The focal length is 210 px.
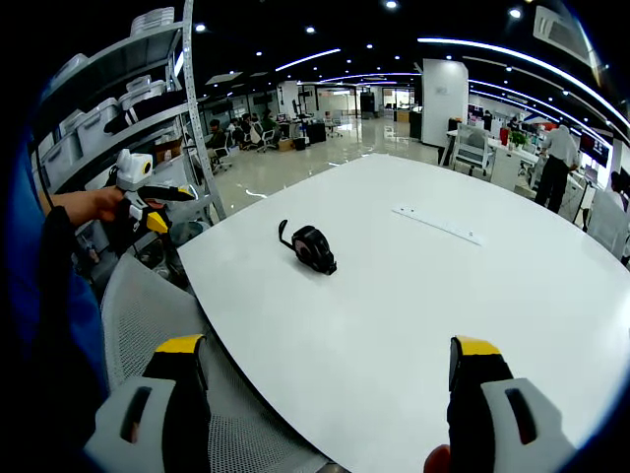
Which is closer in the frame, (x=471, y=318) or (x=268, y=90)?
(x=471, y=318)

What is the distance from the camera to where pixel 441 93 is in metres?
3.49

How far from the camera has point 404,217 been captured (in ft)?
1.93

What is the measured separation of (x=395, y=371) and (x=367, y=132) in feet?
20.08

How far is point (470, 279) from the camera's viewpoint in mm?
374

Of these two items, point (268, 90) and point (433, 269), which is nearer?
point (433, 269)

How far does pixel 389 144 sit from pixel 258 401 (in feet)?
17.37

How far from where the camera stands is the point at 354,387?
0.815 ft

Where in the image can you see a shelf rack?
[148,125]

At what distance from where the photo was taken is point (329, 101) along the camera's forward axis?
542.1 centimetres

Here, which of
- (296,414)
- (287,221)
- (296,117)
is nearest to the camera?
(296,414)

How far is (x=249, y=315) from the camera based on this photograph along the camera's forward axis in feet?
1.21

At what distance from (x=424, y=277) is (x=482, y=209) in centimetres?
45.5

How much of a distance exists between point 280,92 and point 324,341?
693.6 centimetres

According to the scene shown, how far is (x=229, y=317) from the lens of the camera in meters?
0.36

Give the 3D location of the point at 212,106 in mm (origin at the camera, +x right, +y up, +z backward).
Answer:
(-3497, 4234, -4870)

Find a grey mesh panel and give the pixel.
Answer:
[148,296]

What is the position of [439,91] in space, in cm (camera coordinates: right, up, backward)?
(280.3, 364.3, -349.1)

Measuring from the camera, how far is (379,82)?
5049 mm
